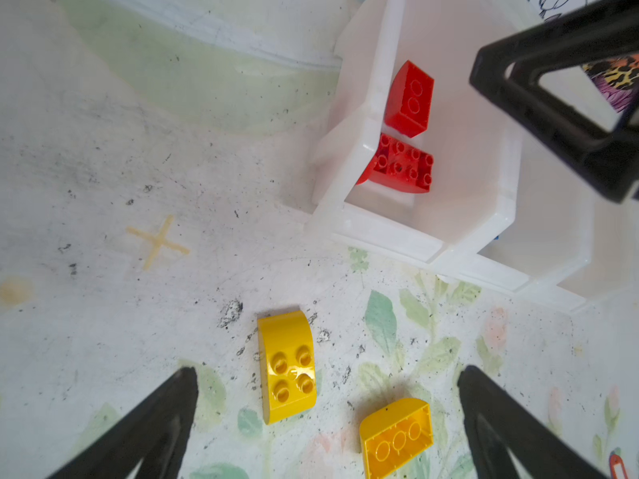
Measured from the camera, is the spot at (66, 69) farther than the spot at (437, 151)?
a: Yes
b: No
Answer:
b
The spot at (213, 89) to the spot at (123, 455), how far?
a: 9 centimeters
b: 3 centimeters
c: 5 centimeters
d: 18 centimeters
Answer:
d
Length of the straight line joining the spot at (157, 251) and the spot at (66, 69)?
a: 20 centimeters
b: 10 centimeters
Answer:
b
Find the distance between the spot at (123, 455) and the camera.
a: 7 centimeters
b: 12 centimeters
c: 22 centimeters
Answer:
a
